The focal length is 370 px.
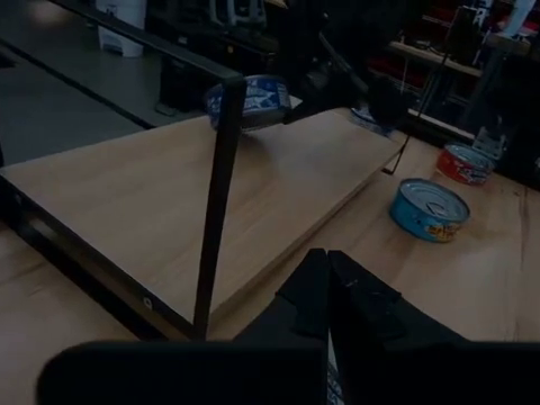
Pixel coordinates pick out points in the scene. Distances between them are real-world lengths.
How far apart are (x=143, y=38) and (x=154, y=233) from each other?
14.3 centimetres

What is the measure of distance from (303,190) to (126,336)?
187 millimetres

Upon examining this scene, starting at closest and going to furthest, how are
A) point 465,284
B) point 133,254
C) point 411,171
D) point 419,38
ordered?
1. point 133,254
2. point 465,284
3. point 411,171
4. point 419,38

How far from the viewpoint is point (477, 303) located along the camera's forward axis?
321 millimetres

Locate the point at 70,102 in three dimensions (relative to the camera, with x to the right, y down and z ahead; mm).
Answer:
(-1271, -636, 2427)

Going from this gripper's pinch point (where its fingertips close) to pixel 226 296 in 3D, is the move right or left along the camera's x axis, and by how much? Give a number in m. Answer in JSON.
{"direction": "left", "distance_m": 0.044}

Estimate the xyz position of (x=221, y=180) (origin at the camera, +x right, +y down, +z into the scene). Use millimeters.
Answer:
(-18, -8, 137)

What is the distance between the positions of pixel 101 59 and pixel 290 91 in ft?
11.070

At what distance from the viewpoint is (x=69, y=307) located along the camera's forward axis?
0.243 metres

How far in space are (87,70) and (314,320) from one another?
132.28 inches

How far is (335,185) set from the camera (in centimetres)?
36.4

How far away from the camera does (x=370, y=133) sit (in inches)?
19.98

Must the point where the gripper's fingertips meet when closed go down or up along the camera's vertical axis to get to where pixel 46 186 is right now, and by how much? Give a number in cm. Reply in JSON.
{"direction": "up", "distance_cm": 3.2}

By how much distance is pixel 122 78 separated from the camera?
2961mm

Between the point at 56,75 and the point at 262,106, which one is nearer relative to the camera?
the point at 262,106

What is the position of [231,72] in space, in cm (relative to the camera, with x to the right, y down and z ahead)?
(-1.3, -4.3, 12.2)

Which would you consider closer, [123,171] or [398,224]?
[123,171]

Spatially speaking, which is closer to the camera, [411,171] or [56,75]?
[411,171]

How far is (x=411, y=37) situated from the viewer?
9.350 feet

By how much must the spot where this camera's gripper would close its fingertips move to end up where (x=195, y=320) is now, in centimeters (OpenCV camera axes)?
(-5.6, 3.9, 7.7)

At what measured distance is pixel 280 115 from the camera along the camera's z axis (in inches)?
13.99

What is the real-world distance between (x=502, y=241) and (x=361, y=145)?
0.209m

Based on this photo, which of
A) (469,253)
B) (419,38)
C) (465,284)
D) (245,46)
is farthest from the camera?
(419,38)

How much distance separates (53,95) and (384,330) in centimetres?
287.3

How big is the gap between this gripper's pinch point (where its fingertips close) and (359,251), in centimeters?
25.4

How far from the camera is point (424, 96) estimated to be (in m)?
2.927

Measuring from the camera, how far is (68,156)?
12.00 inches
